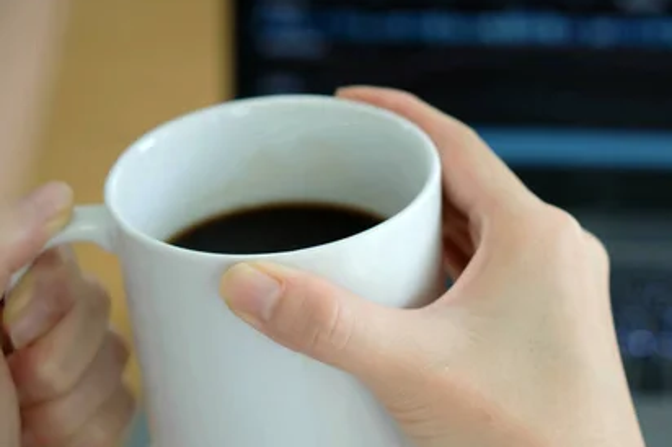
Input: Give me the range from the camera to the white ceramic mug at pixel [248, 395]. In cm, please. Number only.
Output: 40.7
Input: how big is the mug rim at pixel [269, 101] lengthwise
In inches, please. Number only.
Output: 3.1
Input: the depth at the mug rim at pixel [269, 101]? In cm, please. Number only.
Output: 44.4
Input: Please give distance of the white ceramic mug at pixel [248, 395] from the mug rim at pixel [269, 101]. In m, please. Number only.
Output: 0.080
